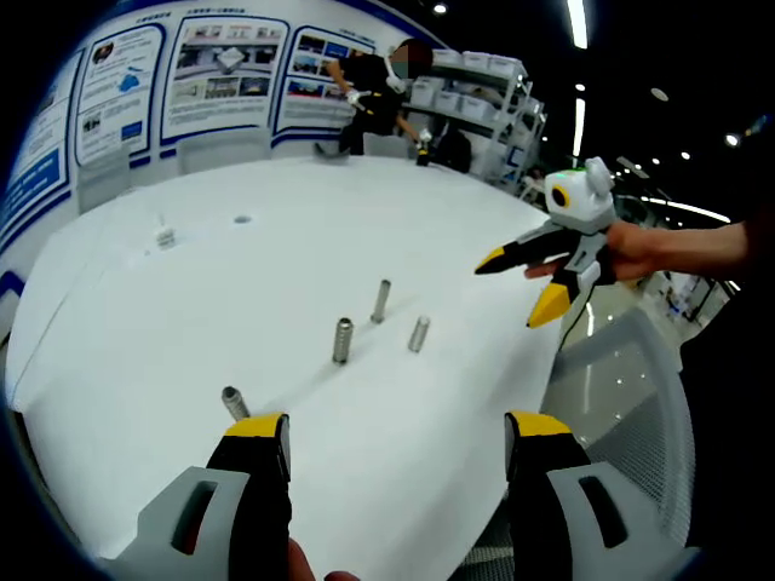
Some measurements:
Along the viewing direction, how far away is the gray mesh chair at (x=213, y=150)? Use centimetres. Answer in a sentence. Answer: The depth is 71.2 cm.
